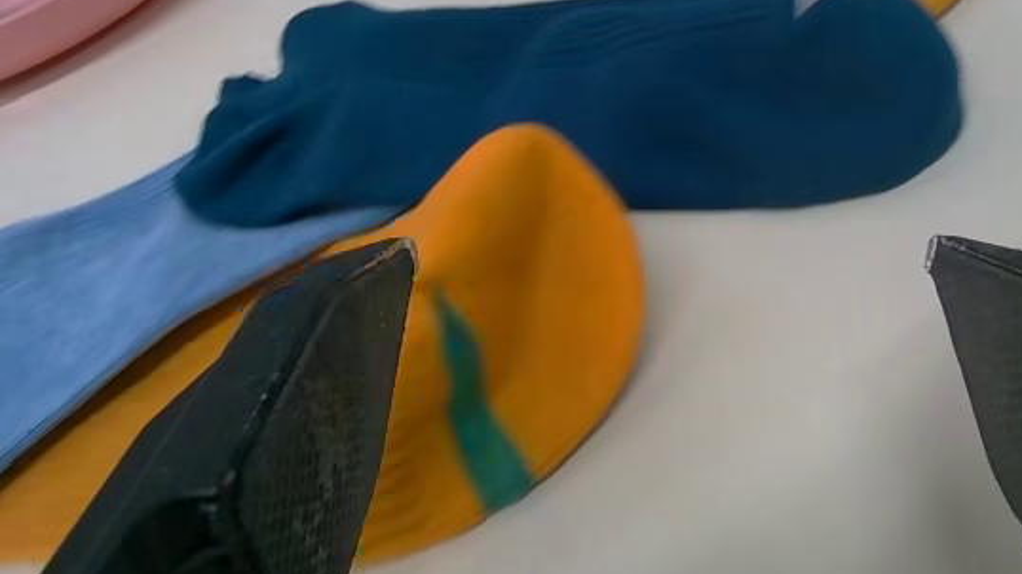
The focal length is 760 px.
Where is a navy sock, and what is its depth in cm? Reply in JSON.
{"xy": [762, 86], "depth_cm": 17.1}
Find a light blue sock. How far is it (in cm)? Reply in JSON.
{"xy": [103, 274], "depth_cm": 18.5}
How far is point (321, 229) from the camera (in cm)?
18.2
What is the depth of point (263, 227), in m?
0.188
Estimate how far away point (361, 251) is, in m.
0.094
